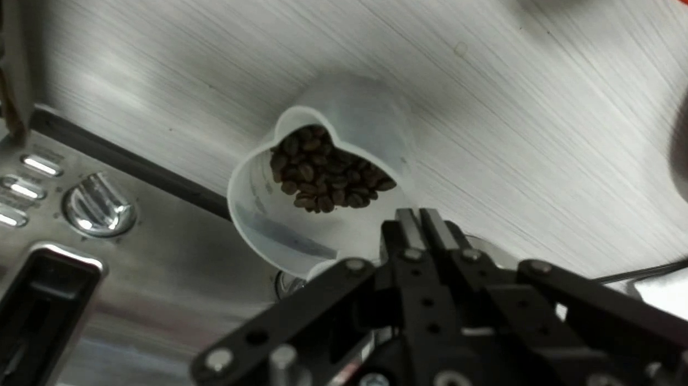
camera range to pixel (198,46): 8.2 in
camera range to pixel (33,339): 6.3 in
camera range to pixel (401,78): 8.9 in
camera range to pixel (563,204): 11.7 in
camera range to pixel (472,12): 8.0 in
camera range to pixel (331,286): 4.4 in
